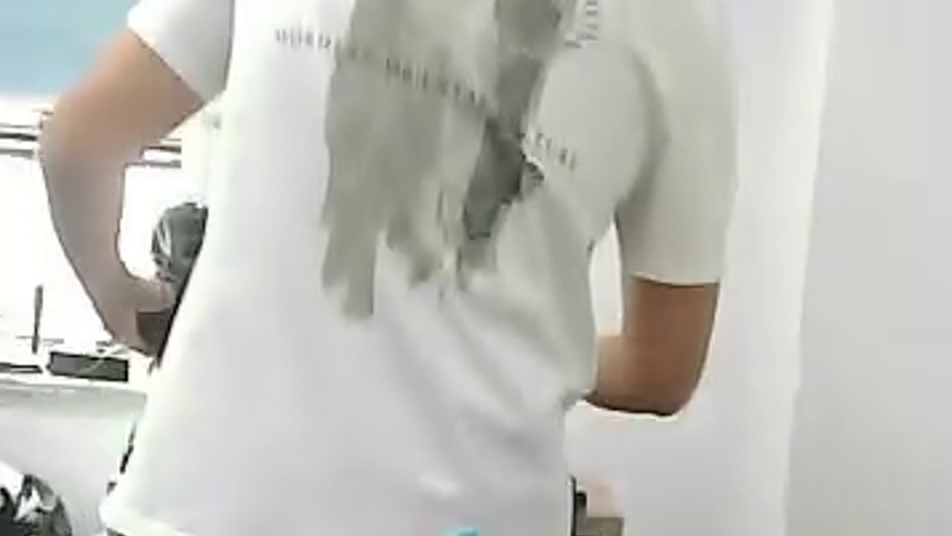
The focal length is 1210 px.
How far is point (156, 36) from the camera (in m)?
0.905
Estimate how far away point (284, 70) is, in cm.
80.9
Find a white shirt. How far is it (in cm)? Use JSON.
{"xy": [465, 76], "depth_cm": 81.0}
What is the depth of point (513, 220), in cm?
83.8
